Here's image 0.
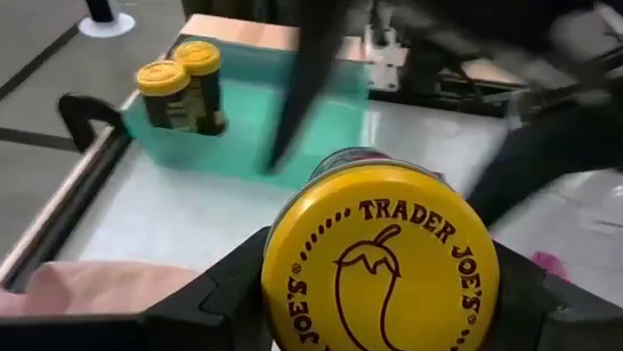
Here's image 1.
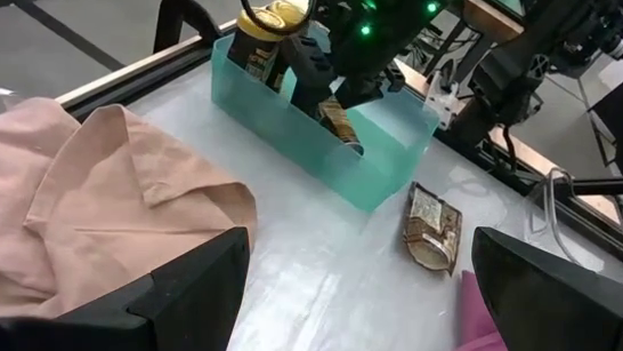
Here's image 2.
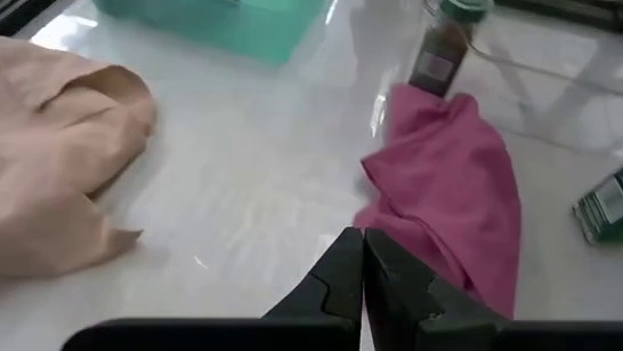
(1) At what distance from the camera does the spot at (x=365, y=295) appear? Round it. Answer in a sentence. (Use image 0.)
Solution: The estimated depth of the spot at (x=365, y=295) from the camera is 7 cm.
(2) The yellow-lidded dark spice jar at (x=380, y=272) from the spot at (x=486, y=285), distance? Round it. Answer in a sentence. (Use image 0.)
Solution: A straight line from the yellow-lidded dark spice jar at (x=380, y=272) to the spot at (x=486, y=285) would be 2 cm long.
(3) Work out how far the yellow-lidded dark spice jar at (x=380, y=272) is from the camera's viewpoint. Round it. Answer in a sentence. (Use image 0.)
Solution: The yellow-lidded dark spice jar at (x=380, y=272) is at a depth of 7 cm.
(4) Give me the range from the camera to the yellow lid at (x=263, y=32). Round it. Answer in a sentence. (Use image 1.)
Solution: Seen from the camera, the yellow lid at (x=263, y=32) lies at a depth of 37 cm.
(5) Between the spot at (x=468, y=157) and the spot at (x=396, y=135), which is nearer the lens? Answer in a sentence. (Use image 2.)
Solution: The nearer to the camera, of the spot at (x=396, y=135) and the spot at (x=468, y=157), is the spot at (x=468, y=157).
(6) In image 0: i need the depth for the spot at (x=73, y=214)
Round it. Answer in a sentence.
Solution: The estimated depth of the spot at (x=73, y=214) from the camera is 38 cm.
